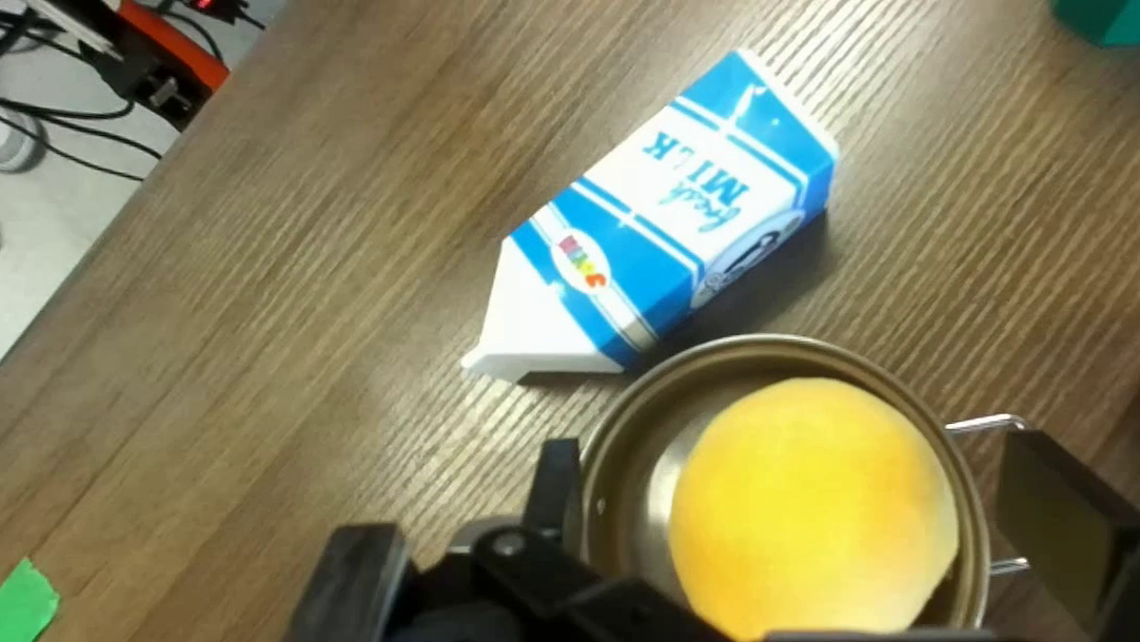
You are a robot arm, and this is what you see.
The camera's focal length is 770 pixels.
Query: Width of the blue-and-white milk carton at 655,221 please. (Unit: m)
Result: approx. 0.044 m
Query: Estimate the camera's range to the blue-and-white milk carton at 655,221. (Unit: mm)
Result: approx. 186 mm
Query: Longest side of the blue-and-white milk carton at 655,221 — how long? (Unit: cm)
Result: approx. 10.3 cm
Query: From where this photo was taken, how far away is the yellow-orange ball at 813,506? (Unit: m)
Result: approx. 0.152 m
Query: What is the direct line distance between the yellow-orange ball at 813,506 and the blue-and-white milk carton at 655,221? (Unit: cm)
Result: approx. 7.8 cm
